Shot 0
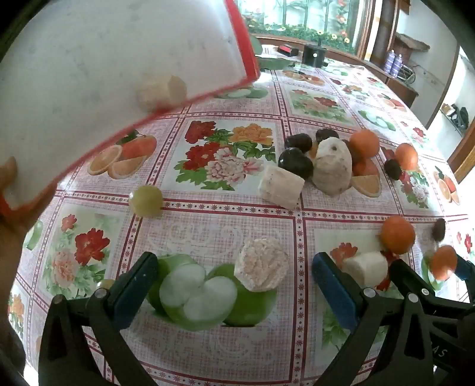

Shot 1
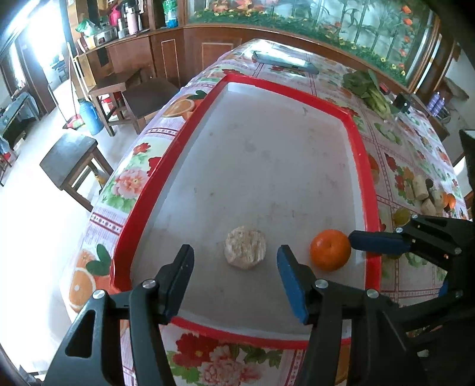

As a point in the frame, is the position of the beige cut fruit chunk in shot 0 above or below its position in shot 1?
above
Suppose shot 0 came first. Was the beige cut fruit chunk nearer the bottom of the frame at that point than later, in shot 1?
no
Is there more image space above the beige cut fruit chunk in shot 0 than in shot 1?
no
